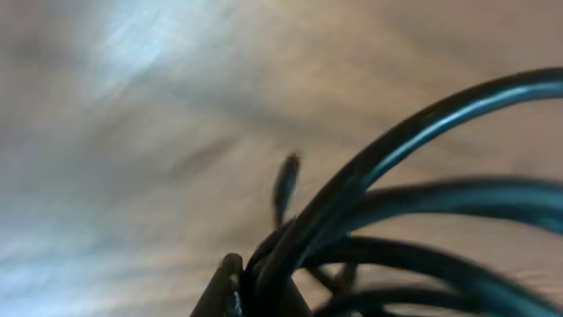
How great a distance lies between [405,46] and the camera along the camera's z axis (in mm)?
262

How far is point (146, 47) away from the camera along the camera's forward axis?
0.18 meters

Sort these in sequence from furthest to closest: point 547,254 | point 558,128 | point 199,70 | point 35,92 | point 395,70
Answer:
point 547,254 > point 558,128 > point 395,70 > point 199,70 > point 35,92

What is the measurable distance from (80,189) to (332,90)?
0.16 m

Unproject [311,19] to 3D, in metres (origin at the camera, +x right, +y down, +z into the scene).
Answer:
(0.018, -0.083, 0.221)

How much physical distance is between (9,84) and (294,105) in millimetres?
147

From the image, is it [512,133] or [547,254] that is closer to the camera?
[512,133]

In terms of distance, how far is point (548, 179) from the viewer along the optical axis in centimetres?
40.1

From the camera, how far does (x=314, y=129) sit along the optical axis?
0.793 feet

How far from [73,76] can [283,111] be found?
0.12 metres

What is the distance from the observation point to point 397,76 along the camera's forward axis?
0.27m

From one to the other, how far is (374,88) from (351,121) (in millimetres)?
28

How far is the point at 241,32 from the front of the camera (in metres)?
0.20

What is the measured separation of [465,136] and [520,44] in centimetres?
9.4

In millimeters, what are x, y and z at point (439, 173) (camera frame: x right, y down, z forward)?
(128, 12, 313)

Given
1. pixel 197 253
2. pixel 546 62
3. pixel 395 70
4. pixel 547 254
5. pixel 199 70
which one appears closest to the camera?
pixel 199 70

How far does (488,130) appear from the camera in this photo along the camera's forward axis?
0.33m

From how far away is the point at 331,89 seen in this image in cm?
24.0

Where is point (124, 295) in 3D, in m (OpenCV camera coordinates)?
(-0.088, 0.077, 0.208)

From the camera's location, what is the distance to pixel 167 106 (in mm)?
193

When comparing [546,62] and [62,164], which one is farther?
[546,62]

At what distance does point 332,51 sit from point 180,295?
0.18 metres
